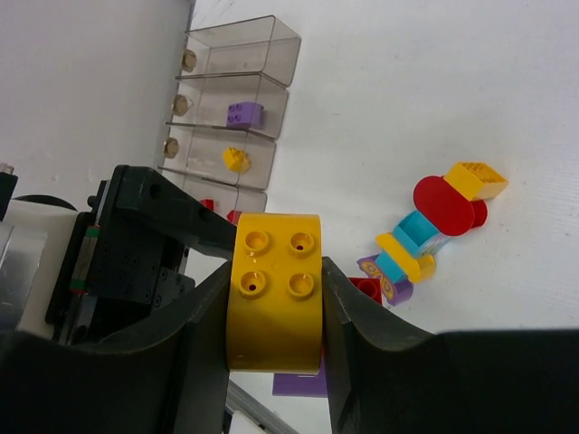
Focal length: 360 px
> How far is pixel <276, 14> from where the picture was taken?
It's 55.6 cm away.
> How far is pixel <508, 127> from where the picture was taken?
It's 34.2 cm away.
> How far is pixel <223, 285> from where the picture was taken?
It's 11.2 cm away.
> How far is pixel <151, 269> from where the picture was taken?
It's 18.6 cm away.
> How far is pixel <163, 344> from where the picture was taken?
It's 6.4 cm away.
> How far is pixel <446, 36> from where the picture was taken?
It's 38.6 cm away.
